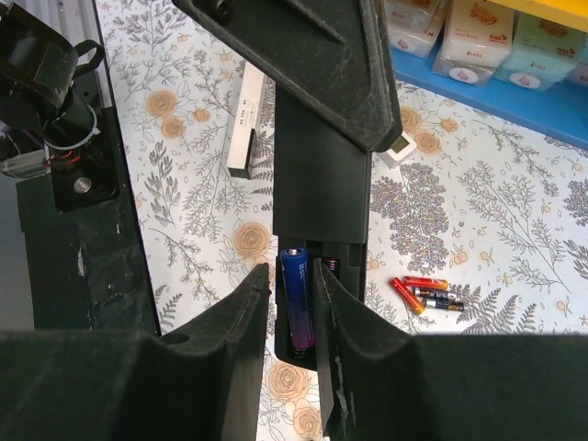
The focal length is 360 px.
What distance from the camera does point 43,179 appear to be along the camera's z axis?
0.418m

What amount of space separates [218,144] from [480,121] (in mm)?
322

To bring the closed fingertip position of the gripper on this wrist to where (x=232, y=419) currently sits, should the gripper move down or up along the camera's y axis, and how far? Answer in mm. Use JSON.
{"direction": "down", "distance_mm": 19}

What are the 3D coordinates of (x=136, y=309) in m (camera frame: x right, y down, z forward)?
(-0.164, 0.088, 0.372)

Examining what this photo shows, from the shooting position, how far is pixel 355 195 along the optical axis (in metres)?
0.132

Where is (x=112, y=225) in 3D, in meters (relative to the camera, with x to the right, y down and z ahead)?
(-0.204, 0.001, 0.403)

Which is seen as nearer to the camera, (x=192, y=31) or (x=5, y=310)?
(x=5, y=310)

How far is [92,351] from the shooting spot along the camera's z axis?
0.033 m

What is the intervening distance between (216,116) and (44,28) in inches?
7.22

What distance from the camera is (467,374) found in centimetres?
3.2

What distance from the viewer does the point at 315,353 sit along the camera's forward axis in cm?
14.5

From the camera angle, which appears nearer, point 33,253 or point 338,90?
point 338,90

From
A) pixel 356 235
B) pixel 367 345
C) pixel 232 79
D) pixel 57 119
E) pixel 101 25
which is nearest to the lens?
pixel 367 345

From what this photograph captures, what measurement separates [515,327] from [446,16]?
14.17 inches

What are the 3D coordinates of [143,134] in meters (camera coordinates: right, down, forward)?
(-0.183, -0.109, 0.437)

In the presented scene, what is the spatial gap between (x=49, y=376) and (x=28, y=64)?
37.8 cm

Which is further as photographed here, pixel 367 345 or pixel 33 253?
pixel 33 253

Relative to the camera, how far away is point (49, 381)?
3.1 cm

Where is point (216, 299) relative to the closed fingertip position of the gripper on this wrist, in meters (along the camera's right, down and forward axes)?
(-0.079, 0.058, 0.224)

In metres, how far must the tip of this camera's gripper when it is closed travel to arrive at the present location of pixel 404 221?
0.279

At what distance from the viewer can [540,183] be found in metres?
0.413

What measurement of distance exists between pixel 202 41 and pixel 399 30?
0.256 metres

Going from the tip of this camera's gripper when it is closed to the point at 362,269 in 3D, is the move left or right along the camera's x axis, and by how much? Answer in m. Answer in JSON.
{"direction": "right", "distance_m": 0.028}

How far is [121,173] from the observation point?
42.5 centimetres

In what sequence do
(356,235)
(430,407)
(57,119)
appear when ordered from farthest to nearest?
(57,119) → (356,235) → (430,407)

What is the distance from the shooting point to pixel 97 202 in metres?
0.409

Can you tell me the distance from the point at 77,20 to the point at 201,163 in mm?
301
